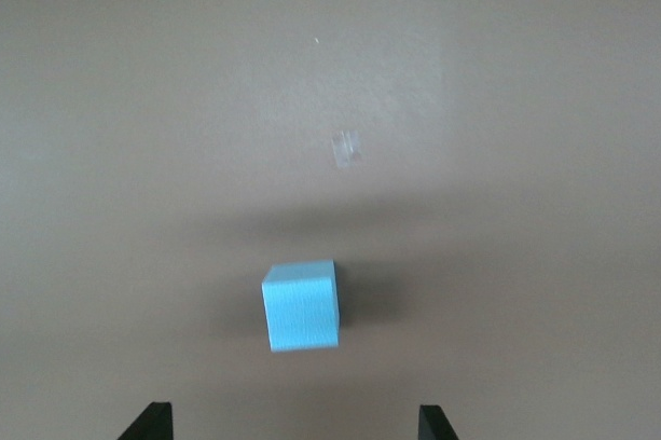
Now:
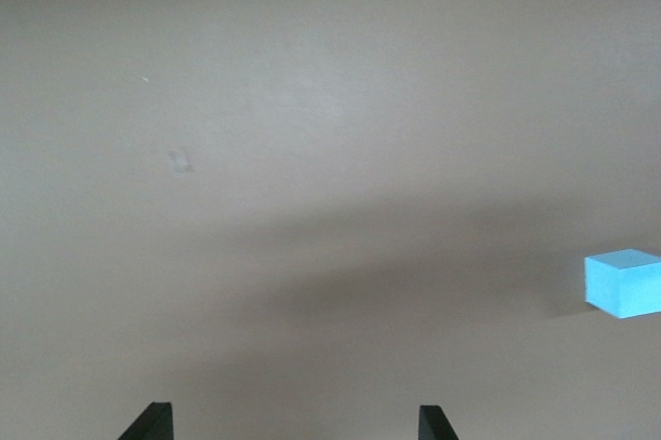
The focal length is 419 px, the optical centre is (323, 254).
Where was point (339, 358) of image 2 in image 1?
[506, 404]
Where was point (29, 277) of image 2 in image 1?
[143, 278]
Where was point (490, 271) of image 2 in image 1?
out of view
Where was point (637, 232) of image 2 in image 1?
out of view
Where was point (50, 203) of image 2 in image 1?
[178, 189]
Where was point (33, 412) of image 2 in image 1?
hidden
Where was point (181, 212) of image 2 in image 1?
[338, 211]
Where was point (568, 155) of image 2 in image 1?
out of view
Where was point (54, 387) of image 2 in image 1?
hidden
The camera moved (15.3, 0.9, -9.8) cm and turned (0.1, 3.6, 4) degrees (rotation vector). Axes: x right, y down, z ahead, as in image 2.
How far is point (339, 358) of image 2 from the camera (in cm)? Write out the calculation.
Match in image 1: (506, 404)
Lens distortion: small
With the camera's turn undone = (506, 404) rotated by (-0.1, -3.6, -4) degrees = (485, 389)
Disparity in x = 485 − 339 = 146 px
Pixels from centre = 485 − 323 = 162 px
Depth = (focal length × move right − pixels from centre × move ahead) / disparity = (419 × 15.3 − 162 × (-9.8)) / 146 = (6410.7 − (-1587.6)) / 146 = 7998.3 / 146 = 54.8 cm
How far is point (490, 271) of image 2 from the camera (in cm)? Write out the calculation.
Match in image 1: out of view, so can't triangulate
Depth ≈ 51.7 cm
